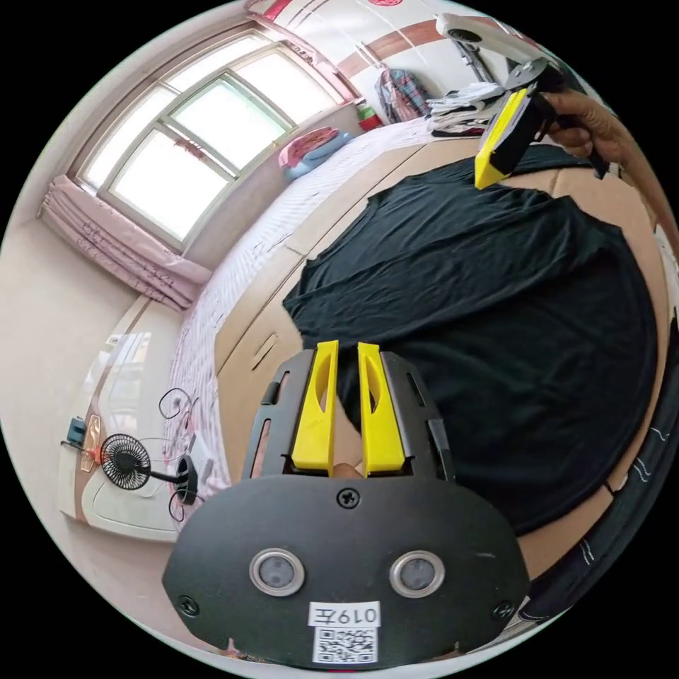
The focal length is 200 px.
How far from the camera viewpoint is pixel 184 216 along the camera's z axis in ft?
5.572

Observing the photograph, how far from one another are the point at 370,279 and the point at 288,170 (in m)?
2.227

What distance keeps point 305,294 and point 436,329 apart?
0.319 m

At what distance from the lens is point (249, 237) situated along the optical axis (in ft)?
5.108

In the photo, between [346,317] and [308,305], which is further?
[308,305]

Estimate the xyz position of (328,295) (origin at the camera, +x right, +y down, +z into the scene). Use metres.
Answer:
(-0.031, -0.103, 0.417)

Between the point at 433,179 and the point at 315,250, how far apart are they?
405 millimetres

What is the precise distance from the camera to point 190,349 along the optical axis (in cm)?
115.1

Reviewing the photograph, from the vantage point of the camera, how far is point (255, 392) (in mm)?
455

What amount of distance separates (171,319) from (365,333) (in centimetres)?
227.9

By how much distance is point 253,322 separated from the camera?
24.98 inches

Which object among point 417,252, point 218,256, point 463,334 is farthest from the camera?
point 218,256

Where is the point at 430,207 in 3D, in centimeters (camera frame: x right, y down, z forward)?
(19.1, -29.6, 35.2)

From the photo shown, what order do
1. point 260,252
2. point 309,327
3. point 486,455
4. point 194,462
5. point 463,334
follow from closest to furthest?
point 486,455 → point 463,334 → point 309,327 → point 194,462 → point 260,252

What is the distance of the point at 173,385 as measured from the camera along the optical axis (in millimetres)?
1103

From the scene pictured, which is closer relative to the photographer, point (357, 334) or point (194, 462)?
point (357, 334)

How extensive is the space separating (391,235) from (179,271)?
230.4 centimetres

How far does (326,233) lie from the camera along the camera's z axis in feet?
1.966

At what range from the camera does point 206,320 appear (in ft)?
3.858

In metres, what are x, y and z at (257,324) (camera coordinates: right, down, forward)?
(-0.277, -0.062, 0.608)

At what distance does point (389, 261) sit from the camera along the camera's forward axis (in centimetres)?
34.4

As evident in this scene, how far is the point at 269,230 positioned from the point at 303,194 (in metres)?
0.351

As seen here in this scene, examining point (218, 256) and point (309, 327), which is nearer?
point (309, 327)
